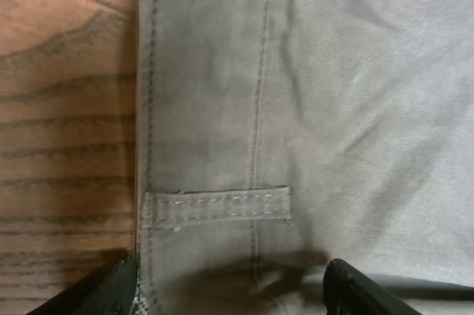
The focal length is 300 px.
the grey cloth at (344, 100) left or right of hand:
Right
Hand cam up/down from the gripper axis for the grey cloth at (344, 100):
Up
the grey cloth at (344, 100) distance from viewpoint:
10.7cm
